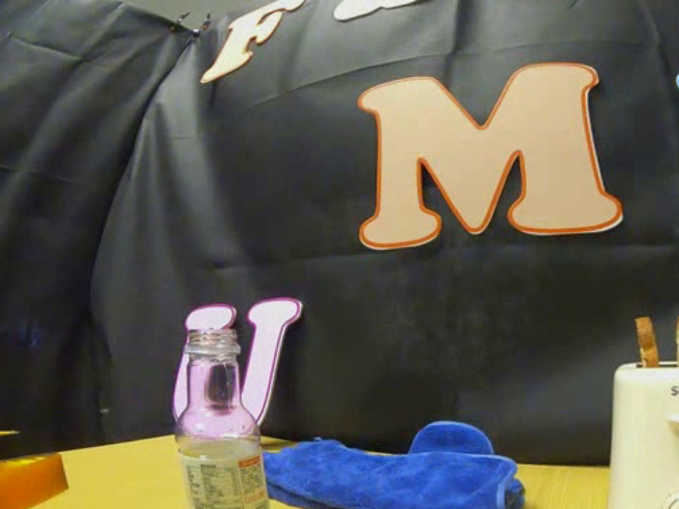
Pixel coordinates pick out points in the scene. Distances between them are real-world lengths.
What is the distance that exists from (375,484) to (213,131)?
0.910 meters

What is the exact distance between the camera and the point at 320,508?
14.55 inches

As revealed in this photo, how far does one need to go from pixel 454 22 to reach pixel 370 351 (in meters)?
0.698

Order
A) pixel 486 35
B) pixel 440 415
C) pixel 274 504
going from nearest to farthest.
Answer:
pixel 274 504
pixel 440 415
pixel 486 35

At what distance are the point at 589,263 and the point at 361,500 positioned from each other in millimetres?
438

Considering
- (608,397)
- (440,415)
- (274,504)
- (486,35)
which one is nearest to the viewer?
(274,504)

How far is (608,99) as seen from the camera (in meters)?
0.532

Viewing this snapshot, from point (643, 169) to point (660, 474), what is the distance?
0.464 meters

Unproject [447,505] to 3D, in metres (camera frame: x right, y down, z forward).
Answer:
(0.078, 0.235, 0.295)

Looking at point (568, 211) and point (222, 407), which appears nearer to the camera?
point (222, 407)

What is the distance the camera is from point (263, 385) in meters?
0.686

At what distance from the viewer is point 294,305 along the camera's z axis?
72.6 cm

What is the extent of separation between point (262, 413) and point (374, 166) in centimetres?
48.4

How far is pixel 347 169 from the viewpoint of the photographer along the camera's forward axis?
0.736 m

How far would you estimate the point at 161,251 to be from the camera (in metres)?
0.973

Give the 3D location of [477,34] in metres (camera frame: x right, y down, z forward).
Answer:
(0.204, -0.475, 0.690)

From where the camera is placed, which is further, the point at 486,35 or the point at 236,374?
the point at 486,35

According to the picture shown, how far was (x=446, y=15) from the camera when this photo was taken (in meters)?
0.727

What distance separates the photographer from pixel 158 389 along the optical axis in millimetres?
897

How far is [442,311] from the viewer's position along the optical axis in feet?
2.012

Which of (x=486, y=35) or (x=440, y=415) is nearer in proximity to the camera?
(x=440, y=415)

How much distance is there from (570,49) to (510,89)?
0.142 m

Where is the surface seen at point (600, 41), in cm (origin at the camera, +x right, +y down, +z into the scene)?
(37.9, -44.1, 56.3)
